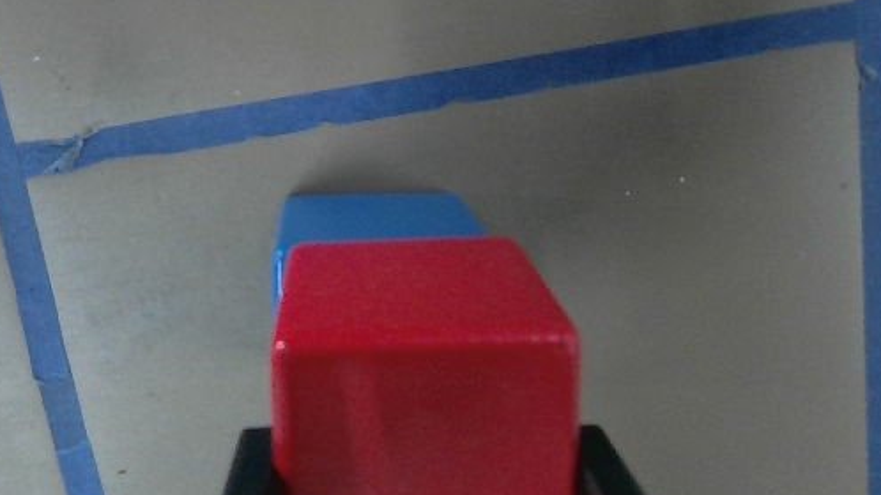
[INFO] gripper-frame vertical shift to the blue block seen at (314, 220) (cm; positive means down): -4
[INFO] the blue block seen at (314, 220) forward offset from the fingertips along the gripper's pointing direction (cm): 5
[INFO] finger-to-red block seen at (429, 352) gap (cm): 4
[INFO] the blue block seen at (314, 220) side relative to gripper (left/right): left
